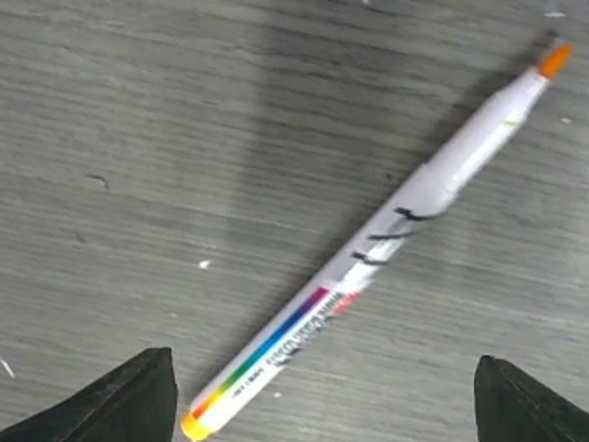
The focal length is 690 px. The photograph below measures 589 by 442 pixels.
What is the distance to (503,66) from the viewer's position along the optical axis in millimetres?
140

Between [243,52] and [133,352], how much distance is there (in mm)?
88

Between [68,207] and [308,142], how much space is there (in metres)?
0.059

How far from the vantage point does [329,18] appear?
139mm

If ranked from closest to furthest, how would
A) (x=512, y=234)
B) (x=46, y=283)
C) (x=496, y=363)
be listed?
(x=496, y=363)
(x=512, y=234)
(x=46, y=283)

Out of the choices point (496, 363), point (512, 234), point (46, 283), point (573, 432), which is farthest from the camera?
point (46, 283)

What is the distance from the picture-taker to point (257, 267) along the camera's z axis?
0.556ft

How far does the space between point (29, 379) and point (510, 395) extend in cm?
13.8

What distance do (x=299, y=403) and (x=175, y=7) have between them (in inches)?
4.24

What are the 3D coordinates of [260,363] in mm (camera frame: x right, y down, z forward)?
(-8, 36, 172)

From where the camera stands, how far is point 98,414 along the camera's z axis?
0.102 metres

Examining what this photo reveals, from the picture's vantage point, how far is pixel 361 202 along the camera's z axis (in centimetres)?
15.8

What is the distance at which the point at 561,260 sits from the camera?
16.0cm

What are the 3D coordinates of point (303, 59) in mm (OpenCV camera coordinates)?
(2, -32, 144)

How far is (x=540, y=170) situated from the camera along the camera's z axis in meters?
0.150

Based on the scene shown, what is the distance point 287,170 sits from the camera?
156 millimetres

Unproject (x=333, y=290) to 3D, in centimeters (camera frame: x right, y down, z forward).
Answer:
(0.9, 1.6, 15.9)

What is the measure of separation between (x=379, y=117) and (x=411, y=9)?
2.2 centimetres

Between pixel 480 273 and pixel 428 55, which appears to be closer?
pixel 428 55

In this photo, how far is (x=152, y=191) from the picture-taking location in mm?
162

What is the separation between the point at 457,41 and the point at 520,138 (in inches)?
0.99

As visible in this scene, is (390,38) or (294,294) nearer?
(390,38)

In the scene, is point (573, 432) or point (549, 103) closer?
point (573, 432)
